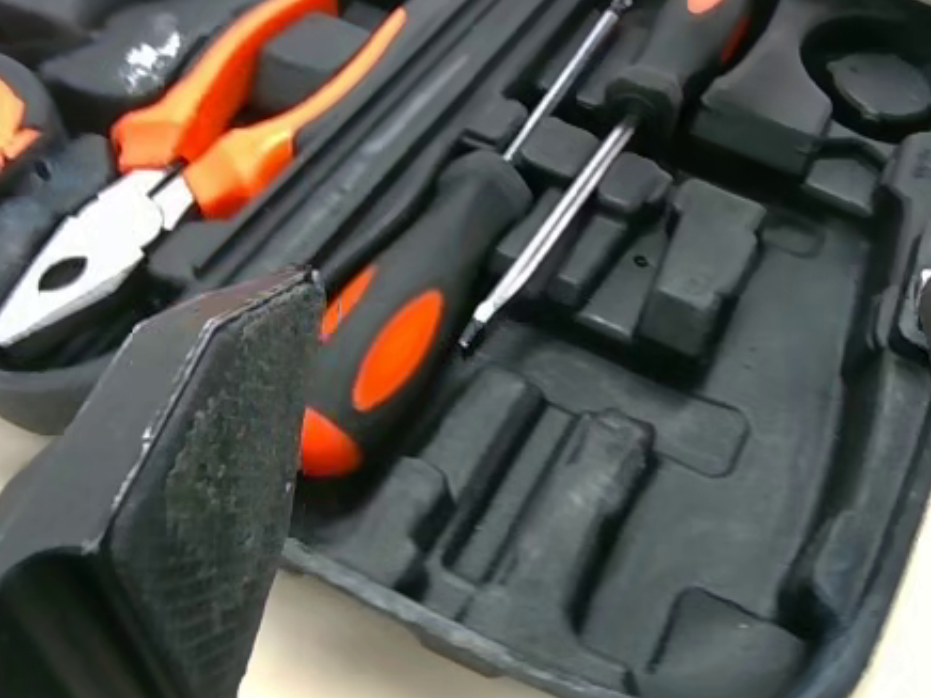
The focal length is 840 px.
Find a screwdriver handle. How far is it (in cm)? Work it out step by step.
Pixel: (701, 20)
Edges: (654, 25), (716, 67)
Size in pixels = sqrt((716 - 654)**2 + (67 - 25)**2) = 75 px
True size ~ 2.3 cm
Depth = focal length * true size / size in pixels = 840 * 2.3 / 75 = 25.8 cm
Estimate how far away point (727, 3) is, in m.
0.256
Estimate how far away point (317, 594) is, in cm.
17.7
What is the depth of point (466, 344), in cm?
19.1
